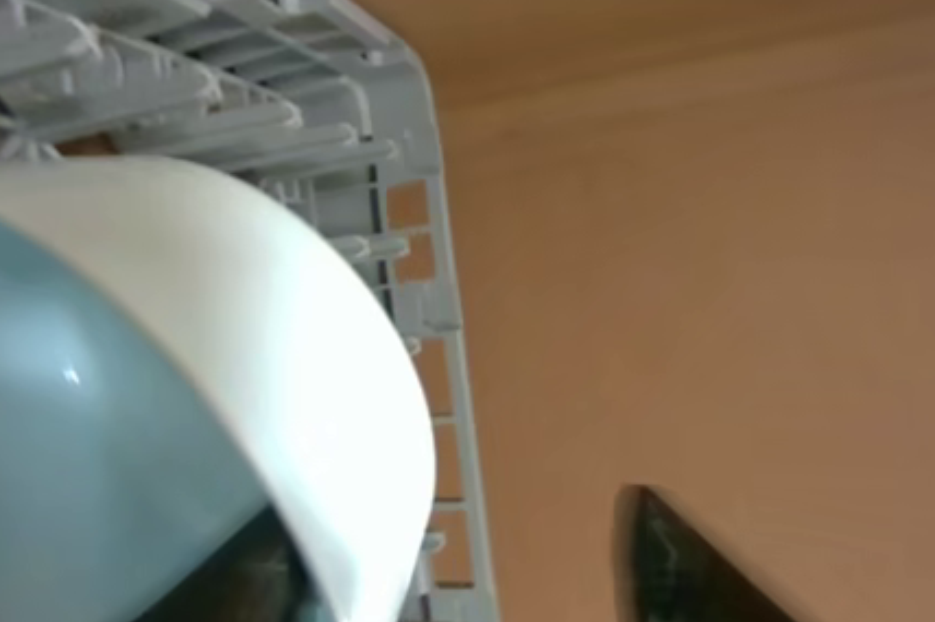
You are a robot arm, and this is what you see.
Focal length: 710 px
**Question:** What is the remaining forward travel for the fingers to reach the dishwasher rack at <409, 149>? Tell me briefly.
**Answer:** About 34.7 cm, forward only.

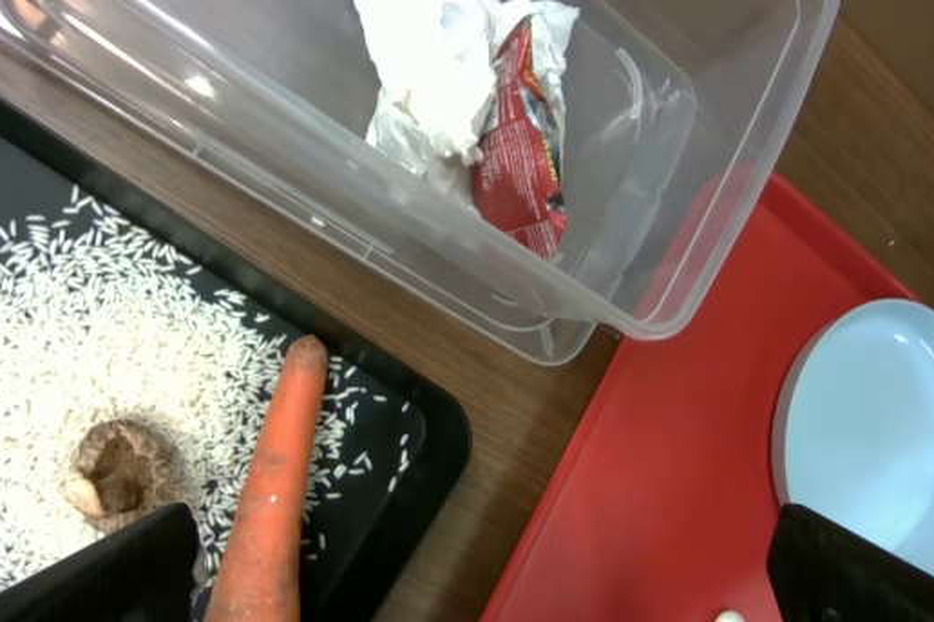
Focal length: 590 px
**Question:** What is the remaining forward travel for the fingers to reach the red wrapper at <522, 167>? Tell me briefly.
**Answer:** About 17.9 cm, forward only.

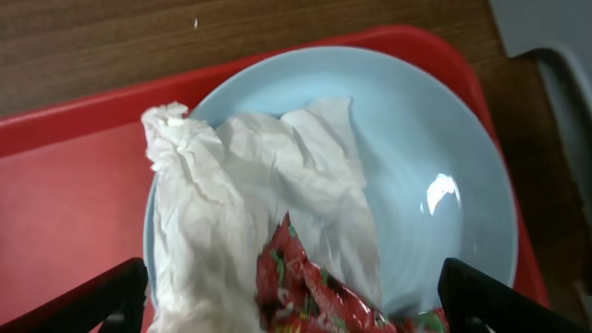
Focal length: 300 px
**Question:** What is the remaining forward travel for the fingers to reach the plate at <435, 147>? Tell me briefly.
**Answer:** About 8.2 cm, forward only.

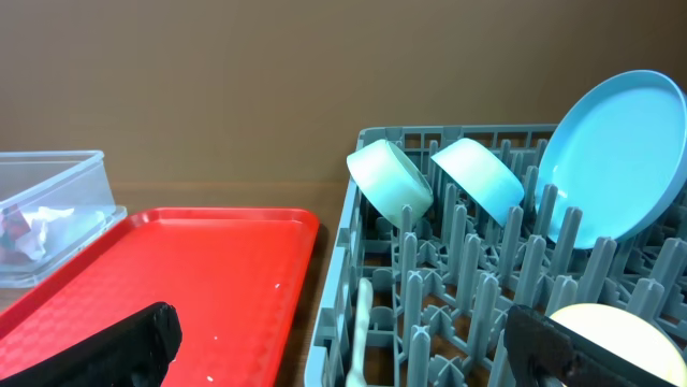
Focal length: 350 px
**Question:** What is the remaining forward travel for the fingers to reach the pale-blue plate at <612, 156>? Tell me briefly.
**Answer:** About 27.8 cm, forward only.

